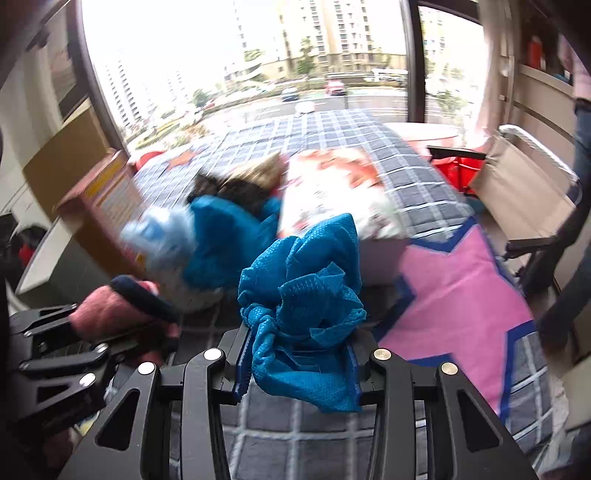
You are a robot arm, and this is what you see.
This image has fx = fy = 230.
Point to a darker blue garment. (222, 236)
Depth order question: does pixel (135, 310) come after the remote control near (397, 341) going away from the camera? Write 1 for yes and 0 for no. Can't see any remote control
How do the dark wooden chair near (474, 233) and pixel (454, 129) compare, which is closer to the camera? No dark wooden chair in this image
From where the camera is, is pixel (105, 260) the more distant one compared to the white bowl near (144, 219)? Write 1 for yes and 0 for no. Not in the image
